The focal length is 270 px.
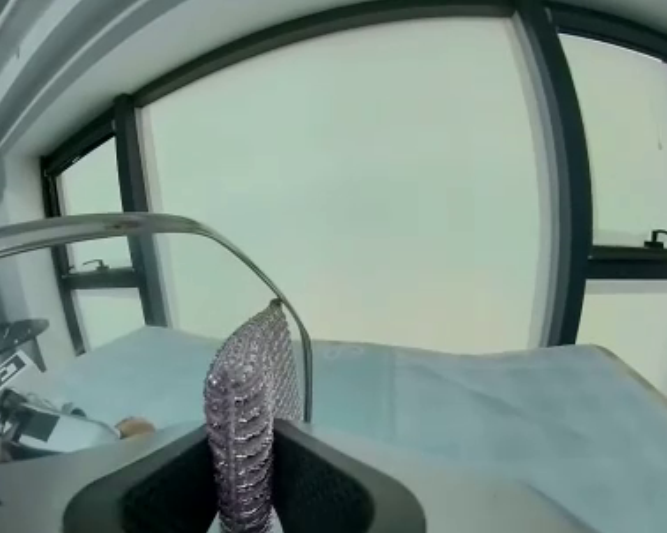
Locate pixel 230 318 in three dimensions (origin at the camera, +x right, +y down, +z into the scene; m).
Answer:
(-0.448, 0.231, 1.094)

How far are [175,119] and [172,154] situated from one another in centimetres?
16.7

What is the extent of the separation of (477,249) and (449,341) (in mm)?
332

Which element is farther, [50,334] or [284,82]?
[50,334]

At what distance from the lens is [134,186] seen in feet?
3.185

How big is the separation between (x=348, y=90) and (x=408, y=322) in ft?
2.748

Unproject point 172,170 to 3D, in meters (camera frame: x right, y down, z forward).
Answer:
(-0.702, -0.460, 1.023)

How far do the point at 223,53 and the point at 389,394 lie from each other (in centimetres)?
125.1

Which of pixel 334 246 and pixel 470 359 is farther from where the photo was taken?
pixel 334 246

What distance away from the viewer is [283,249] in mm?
1007

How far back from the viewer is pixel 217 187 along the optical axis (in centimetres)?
100.7

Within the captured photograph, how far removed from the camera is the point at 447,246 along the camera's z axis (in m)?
0.922

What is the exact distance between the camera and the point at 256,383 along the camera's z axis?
0.075 meters

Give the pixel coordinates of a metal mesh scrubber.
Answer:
(246, 435)

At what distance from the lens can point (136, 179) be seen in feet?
3.209

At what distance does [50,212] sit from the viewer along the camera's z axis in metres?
1.107

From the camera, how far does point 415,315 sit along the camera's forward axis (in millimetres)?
974

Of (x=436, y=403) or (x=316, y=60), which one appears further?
(x=316, y=60)
